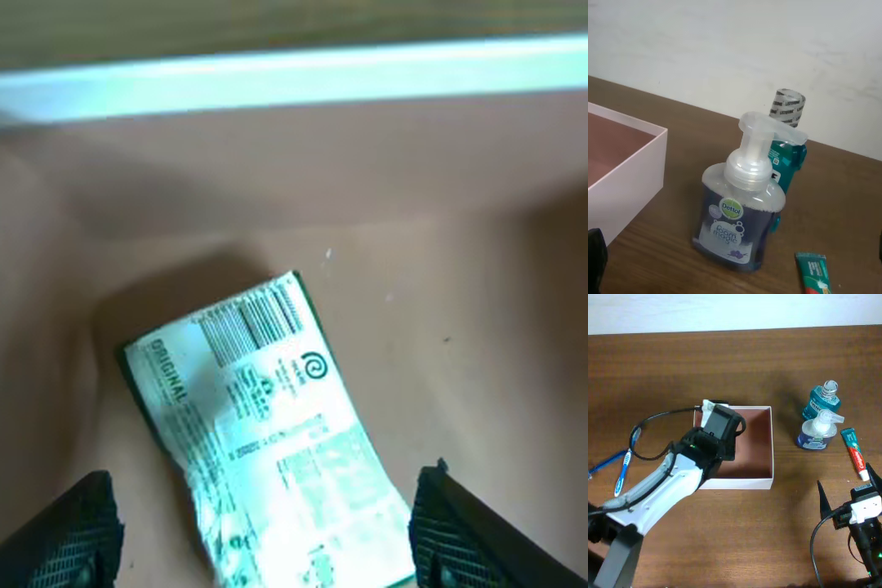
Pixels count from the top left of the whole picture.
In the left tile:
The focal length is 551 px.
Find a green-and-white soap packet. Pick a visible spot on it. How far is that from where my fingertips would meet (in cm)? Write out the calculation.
Where the fingertips would meet: pixel (263, 498), depth: about 9.5 cm
Green-and-white soap packet: pixel (260, 442), depth: about 14.5 cm
Forward = object depth - fingertip depth = 14.5 - 9.5 = 5.0 cm
Right of the fingertips: about -0.1 cm
Down from the fingertips: about 0.2 cm
Total distance = sqrt(forward^2 + right^2 + down^2) = sqrt(5.0^2 + (-0.1)^2 + 0.2^2) = 5.0 cm
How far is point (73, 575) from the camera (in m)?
0.075
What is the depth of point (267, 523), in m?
0.142
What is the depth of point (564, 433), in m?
0.172
